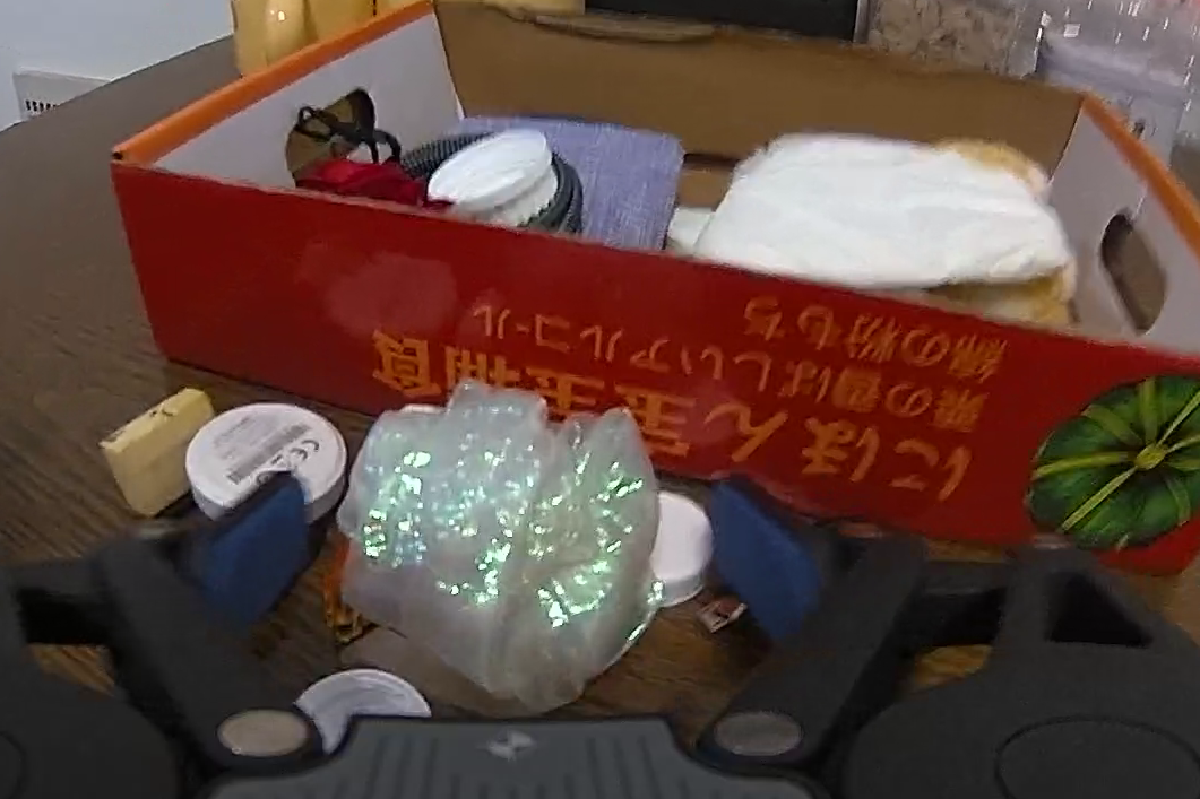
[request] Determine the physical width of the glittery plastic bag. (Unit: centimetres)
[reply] Roughly 6.0 cm
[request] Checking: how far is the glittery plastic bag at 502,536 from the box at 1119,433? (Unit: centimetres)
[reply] Roughly 14.2 cm
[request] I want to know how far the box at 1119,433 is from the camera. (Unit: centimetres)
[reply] Roughly 15.5 cm
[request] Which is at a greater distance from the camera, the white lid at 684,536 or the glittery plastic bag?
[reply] The white lid
